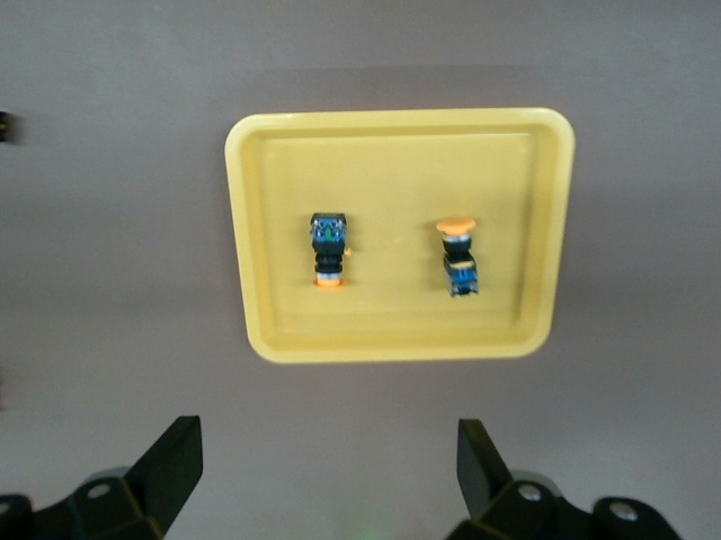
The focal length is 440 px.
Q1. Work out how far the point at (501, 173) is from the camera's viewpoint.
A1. 0.449 meters

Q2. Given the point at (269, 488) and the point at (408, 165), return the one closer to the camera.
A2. the point at (408, 165)

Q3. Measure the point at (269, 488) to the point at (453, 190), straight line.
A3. 0.455 meters

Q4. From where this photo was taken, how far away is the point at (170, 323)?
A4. 0.502 meters

